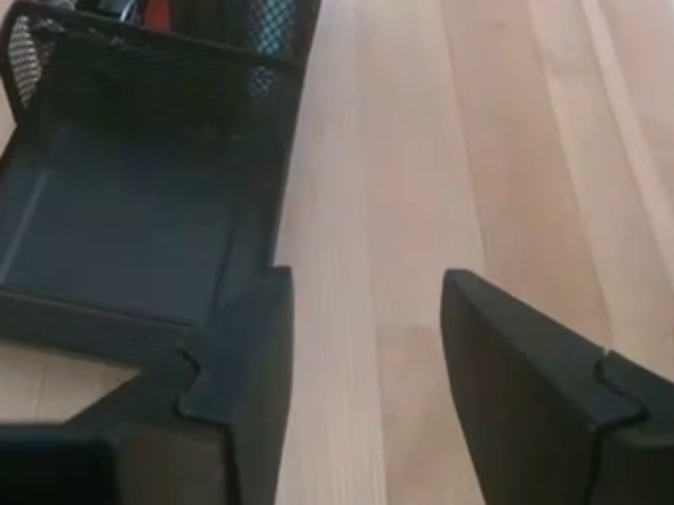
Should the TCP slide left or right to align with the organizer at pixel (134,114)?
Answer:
left
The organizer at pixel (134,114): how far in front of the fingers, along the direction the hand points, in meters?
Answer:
0.155
